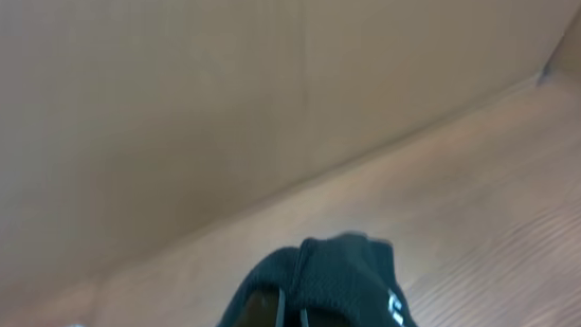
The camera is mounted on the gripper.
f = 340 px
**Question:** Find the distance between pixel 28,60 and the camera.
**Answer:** 316mm

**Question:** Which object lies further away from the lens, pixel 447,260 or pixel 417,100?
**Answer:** pixel 417,100

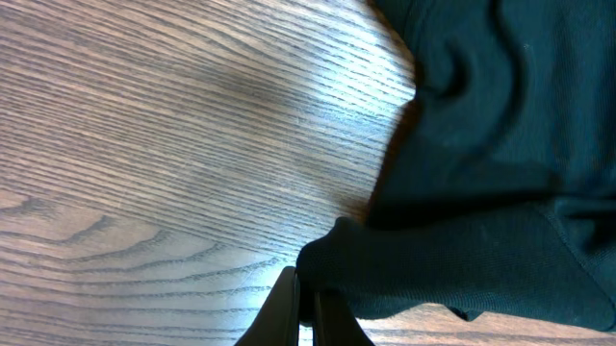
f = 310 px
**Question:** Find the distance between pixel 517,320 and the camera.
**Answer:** 195mm

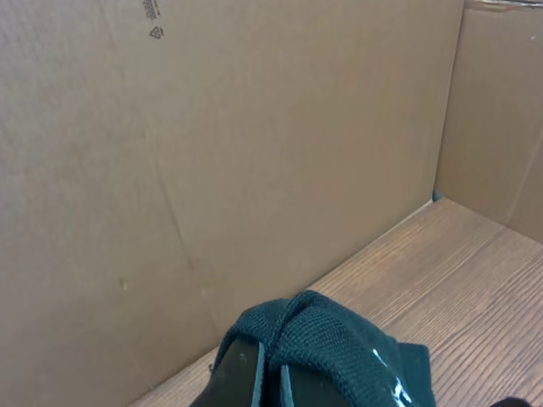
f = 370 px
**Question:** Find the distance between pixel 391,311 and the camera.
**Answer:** 712mm

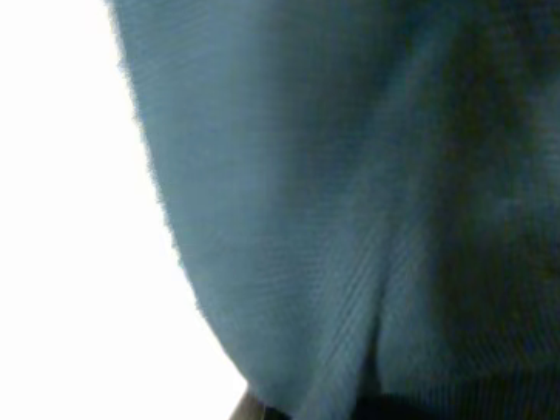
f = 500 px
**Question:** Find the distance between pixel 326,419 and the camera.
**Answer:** 70mm

